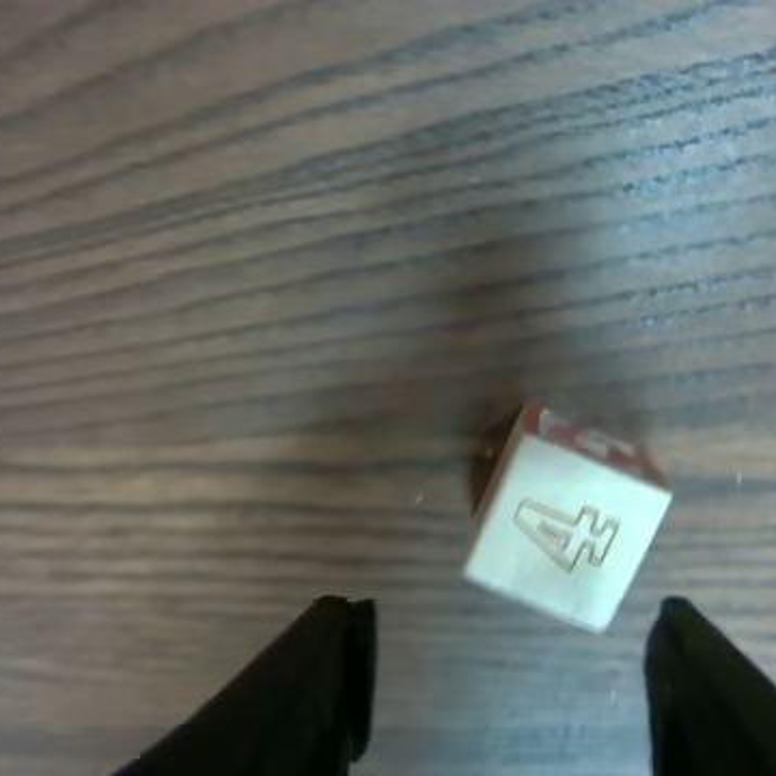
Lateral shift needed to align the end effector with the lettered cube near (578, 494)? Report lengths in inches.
0.7 in right

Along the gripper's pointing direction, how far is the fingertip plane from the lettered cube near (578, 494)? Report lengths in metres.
0.033 m

